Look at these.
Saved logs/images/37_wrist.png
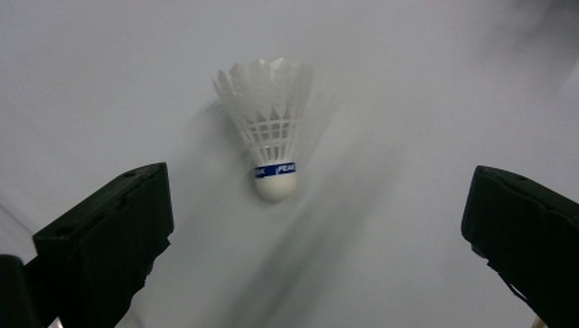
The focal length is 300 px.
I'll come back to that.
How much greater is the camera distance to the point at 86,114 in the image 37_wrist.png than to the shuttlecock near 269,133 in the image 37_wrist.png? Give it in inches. ~1.6 inches
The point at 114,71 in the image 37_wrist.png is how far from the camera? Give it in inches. ~8.7 inches
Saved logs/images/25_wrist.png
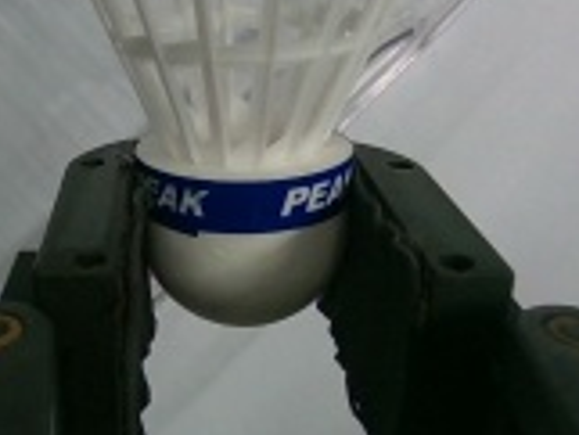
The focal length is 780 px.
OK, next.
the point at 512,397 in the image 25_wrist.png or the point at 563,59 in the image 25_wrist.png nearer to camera The point at 512,397 in the image 25_wrist.png
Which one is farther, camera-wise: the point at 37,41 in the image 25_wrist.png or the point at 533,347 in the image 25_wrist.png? The point at 37,41 in the image 25_wrist.png
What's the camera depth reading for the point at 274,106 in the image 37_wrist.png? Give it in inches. ~6.5 inches
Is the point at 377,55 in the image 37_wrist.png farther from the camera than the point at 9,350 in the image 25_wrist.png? Yes
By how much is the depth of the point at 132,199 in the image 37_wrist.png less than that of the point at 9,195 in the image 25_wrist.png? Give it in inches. 5.5 inches
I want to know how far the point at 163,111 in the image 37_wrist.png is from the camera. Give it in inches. ~8.4 inches
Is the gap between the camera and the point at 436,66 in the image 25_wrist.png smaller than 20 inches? Yes
